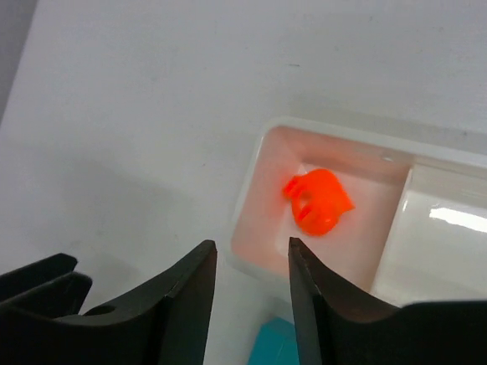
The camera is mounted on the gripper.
Q1. how far left-right is the orange lego relative to the hand
I need it in m. A rough figure will do. Tell me briefly.
A1. 0.05 m to the right, approximately.

Q2. How far does the tray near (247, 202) sit from the gripper fingertips, in m? A rough figure will do. Tell me briefly.
A2. About 0.06 m.

Q3. how far forward along the gripper's pointing direction is the orange lego relative to the finger tips
I need it in m. A rough figure will do. Tell me briefly.
A3. 0.07 m more.

